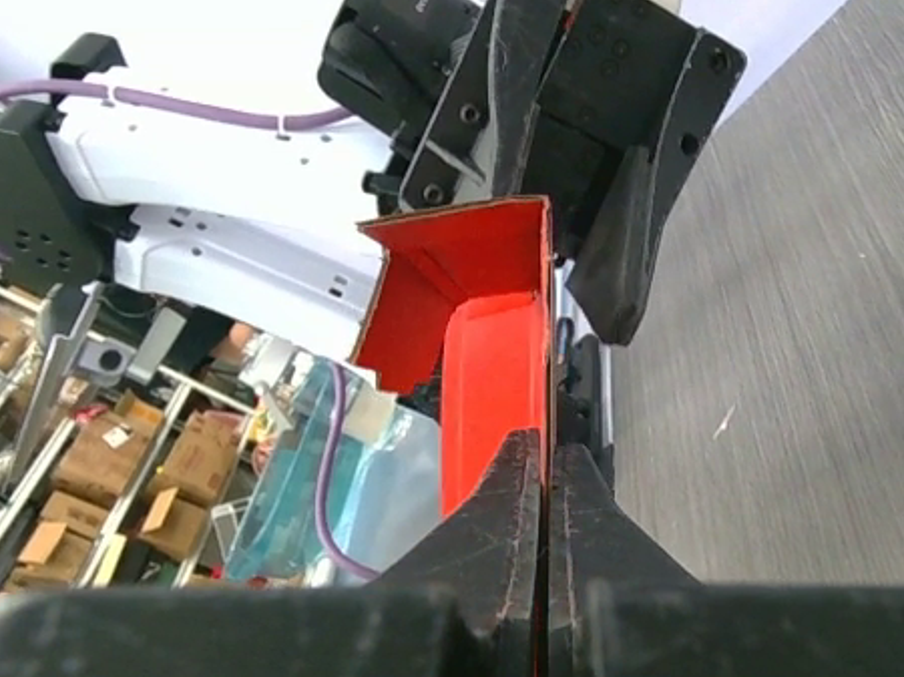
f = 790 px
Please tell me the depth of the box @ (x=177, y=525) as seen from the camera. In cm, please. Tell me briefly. Roughly 379 cm from the viewpoint.
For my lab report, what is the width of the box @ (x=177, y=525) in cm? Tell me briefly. Roughly 27 cm.
